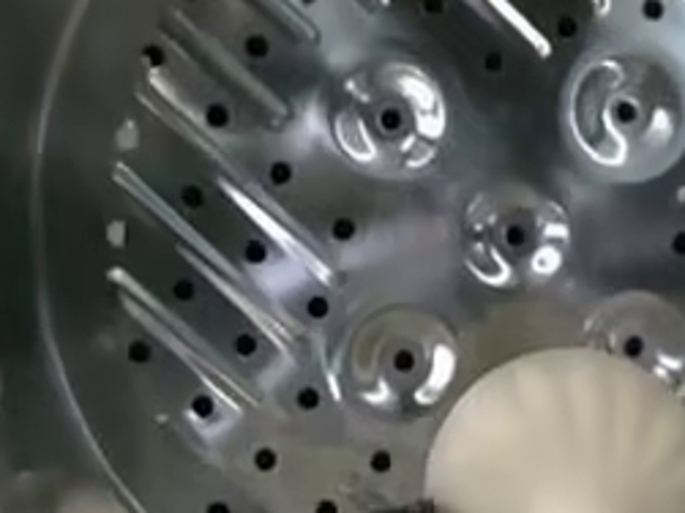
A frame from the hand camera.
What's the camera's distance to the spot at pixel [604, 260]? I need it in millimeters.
271mm.
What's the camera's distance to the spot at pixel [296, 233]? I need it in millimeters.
280mm.
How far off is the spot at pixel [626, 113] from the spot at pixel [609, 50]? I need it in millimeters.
20mm.
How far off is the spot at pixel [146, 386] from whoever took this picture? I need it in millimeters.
286mm.
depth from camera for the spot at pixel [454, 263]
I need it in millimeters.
275mm.
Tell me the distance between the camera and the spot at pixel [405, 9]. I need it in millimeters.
273mm.
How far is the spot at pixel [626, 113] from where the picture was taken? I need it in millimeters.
269mm.
